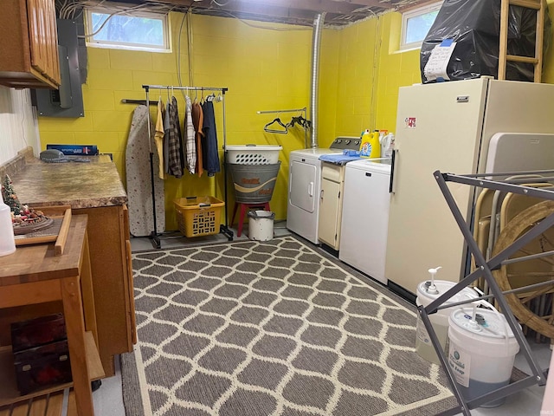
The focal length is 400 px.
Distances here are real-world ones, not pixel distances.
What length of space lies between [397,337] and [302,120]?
2864mm

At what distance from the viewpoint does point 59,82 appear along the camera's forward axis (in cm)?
262

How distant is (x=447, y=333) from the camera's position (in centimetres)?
205

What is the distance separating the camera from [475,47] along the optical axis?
7.63ft

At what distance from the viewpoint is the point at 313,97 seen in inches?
176

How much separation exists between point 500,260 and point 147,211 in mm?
3470

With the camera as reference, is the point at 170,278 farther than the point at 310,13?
No

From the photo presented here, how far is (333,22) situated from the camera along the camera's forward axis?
14.5ft

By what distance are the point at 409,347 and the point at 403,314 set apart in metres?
0.39

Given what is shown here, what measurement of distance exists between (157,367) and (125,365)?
16 centimetres

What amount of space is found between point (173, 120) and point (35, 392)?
9.11 ft

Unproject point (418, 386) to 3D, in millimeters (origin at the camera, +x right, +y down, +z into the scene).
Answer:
(666, 842, 1887)

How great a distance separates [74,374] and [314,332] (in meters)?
1.46

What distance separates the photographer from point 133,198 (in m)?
4.03

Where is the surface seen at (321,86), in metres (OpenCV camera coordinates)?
(0.52, -1.42, 4.68)

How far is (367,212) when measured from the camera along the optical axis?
10.2ft

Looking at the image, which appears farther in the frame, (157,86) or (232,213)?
(232,213)

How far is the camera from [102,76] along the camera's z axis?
3.81m

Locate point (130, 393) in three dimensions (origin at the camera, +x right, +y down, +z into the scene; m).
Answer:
(-0.67, 0.84, 1.82)

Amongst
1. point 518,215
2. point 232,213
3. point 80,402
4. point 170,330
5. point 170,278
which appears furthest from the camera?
point 232,213

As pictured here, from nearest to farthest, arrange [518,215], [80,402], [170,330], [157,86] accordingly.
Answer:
[80,402], [518,215], [170,330], [157,86]

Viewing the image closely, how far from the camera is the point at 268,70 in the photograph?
4.43 meters

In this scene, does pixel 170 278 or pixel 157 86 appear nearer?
pixel 170 278
